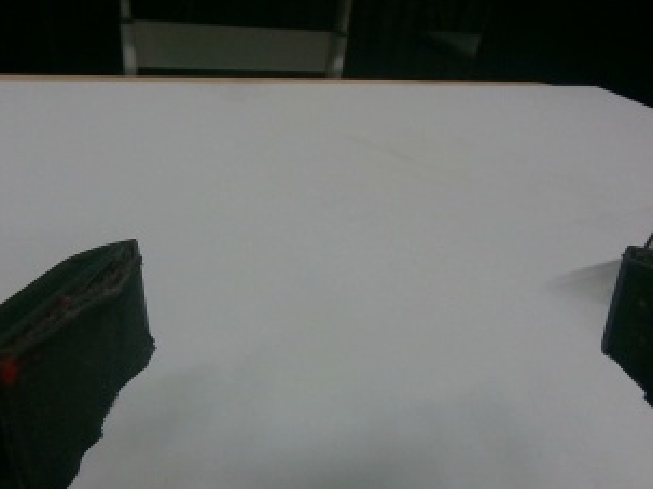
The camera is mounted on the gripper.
Operator: From where this photo was taken, how far away is the point at (559, 414)? Reply in plain English.
Robot: It's about 0.162 meters away.
Operator: From where this photo was taken, how far away is the point at (542, 29)? Reply in plain English.
Robot: It's about 0.802 meters away.
Operator: From where this photo was taken, how far away is the point at (255, 317)? Reply in plain English.
Robot: It's about 0.180 meters away.
Operator: From where this photo was taken, how far away is the point at (248, 169)? Reply in plain English.
Robot: It's about 0.279 meters away.
Operator: From where this photo was taken, how far away is the point at (606, 276)? Reply in plain English.
Robot: It's about 0.239 meters away.
Operator: From where this photo was taken, how far away is the point at (511, 339)? Reply in plain English.
Robot: It's about 0.190 meters away.
Operator: distance from the point at (542, 29) to the point at (255, 317)? Reply in plain English.
Robot: It's about 0.843 meters.
Operator: distance the point at (559, 414) and the point at (606, 276)
Reply in plain English.
Robot: approx 0.109 meters
